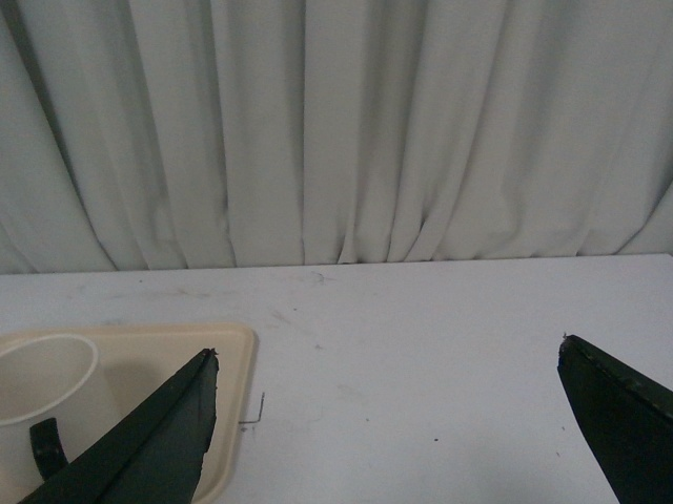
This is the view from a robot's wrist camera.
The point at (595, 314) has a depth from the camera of 21.3 in.
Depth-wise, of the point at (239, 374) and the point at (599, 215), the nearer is the point at (239, 374).
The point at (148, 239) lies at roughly 23.1 in from the camera.
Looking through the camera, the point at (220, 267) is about 25.2 in away.
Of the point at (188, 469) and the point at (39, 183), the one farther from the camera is the point at (39, 183).
